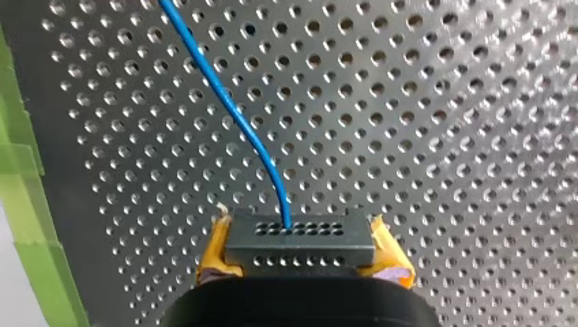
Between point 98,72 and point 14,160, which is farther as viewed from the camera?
point 14,160

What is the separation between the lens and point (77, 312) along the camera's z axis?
0.385m

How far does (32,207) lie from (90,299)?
9.9 cm

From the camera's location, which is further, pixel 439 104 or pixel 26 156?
pixel 26 156

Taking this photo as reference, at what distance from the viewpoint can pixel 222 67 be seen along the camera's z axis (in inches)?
10.72

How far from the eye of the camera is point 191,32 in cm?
26.2

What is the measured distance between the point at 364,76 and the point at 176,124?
13.5cm

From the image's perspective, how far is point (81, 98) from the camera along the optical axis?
0.288 metres

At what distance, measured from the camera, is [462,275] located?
1.071ft

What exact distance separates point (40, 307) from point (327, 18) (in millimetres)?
365

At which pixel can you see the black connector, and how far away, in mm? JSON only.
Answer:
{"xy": [297, 245], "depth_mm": 112}

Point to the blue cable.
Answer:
[233,111]

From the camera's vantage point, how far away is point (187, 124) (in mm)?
288

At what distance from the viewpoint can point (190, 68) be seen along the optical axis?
0.893 feet

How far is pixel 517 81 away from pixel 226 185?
0.208 meters

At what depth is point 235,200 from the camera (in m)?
0.314

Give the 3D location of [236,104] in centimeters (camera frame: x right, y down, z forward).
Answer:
(-3.7, -4.8, 27.7)

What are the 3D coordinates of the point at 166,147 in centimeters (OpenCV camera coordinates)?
(-8.9, -2.0, 29.7)

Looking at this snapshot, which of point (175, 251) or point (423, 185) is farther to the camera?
point (175, 251)
